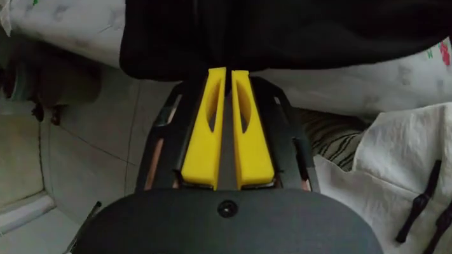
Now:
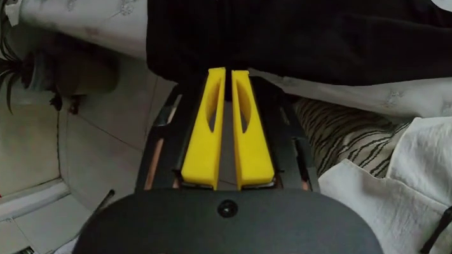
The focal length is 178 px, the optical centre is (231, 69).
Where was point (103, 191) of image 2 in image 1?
[89, 203]
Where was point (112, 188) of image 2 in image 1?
[98, 200]
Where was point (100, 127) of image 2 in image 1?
[82, 138]
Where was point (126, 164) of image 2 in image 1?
[111, 175]
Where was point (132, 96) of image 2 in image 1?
[114, 106]
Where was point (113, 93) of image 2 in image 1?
[95, 103]
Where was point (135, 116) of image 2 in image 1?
[117, 126]
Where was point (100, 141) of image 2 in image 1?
[83, 152]
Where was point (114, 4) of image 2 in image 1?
[104, 18]
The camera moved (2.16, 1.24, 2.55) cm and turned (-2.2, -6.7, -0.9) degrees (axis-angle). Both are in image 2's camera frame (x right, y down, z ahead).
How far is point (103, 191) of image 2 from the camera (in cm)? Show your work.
In image 1: (89, 203)
Lens distortion: too large to triangulate
Depth by eye ≈ 124.8 cm
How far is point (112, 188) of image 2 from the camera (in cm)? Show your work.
In image 1: (98, 200)
Lens distortion: too large to triangulate
Depth by eye ≈ 125.1 cm
